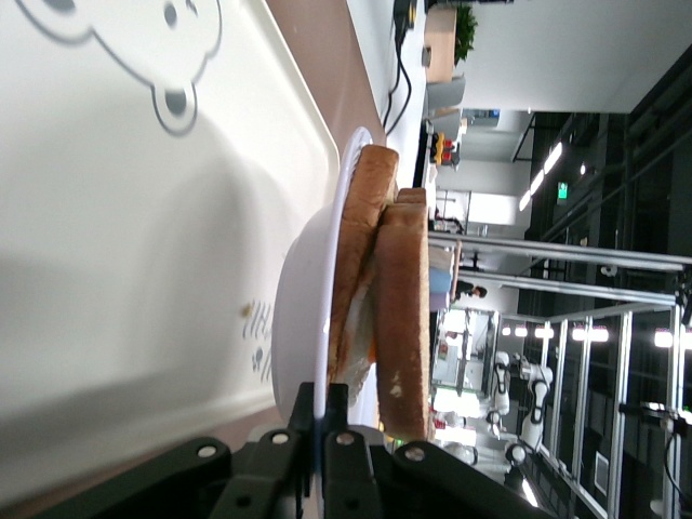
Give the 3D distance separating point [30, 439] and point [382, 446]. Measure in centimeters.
13.0 centimeters
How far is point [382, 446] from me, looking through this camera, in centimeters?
12.3 centimeters
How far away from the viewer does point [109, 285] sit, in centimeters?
18.2 centimeters
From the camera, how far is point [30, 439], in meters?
0.153 meters
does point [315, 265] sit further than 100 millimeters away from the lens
yep
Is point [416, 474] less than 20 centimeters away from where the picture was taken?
yep
